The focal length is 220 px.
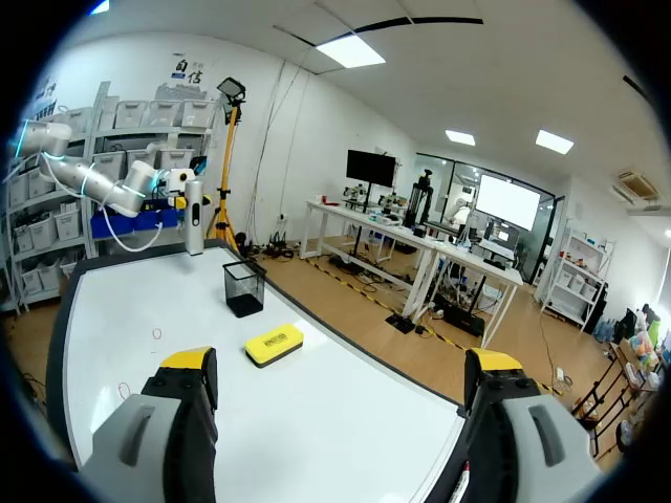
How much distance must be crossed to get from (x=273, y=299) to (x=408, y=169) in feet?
18.51

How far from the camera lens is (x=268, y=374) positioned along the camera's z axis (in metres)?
0.32

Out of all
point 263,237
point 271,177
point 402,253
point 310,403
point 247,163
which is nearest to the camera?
point 310,403

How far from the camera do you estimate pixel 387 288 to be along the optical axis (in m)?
2.51

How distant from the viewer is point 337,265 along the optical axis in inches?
112.50

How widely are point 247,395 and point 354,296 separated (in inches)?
77.73

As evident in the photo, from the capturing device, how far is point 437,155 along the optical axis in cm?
509.6

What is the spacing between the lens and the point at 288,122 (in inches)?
98.81

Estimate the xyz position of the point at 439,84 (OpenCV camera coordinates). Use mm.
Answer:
(1294, -2256, 2018)

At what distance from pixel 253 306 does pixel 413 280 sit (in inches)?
105.25

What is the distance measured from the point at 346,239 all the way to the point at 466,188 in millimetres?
3546

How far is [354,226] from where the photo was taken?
423.6cm

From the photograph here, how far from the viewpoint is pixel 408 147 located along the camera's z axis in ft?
16.19

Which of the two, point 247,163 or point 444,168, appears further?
point 444,168

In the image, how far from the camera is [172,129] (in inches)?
43.62

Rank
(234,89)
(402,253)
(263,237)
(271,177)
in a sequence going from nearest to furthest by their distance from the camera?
(234,89), (271,177), (263,237), (402,253)

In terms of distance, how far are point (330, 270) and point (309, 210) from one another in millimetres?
766

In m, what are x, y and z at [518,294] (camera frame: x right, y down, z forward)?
(3.358, 0.727, 3.143)

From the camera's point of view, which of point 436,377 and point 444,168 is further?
point 444,168

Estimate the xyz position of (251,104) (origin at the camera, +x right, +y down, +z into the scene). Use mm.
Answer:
(-1079, -1829, 2029)

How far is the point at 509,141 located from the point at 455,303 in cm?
327.0

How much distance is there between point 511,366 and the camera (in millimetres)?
62

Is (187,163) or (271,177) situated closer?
(187,163)
